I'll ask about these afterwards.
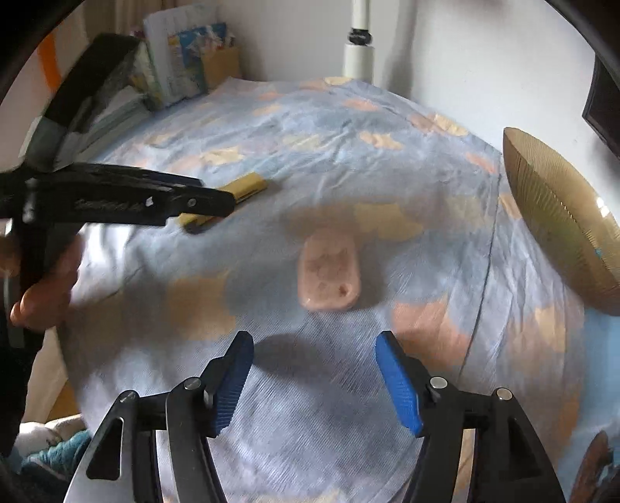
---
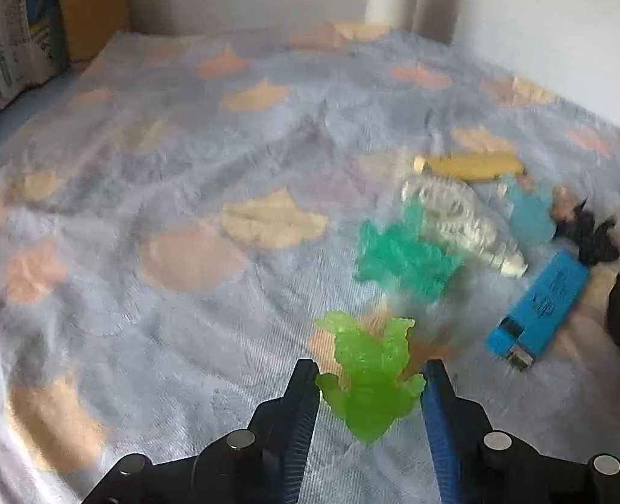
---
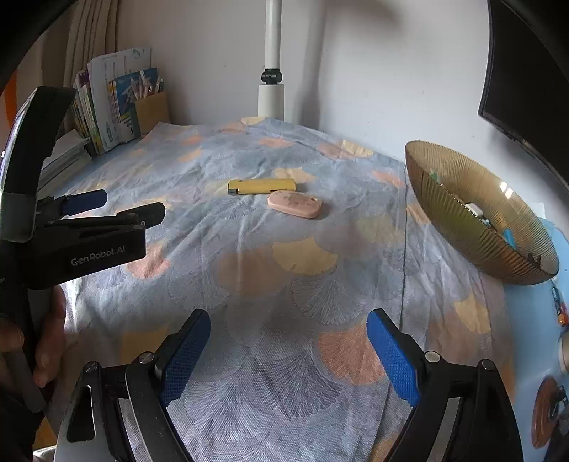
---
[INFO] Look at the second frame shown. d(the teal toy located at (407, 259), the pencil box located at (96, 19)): 48.6 cm
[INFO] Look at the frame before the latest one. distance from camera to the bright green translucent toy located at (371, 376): 10.3 cm
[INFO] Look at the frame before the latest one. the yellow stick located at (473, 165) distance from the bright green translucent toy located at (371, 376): 17.2 cm
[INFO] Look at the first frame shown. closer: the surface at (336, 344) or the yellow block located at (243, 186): the surface at (336, 344)
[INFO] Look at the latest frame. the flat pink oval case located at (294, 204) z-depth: 21.9 cm
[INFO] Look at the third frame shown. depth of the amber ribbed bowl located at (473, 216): 12.5 cm
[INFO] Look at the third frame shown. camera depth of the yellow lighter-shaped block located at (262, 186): 24.2 cm
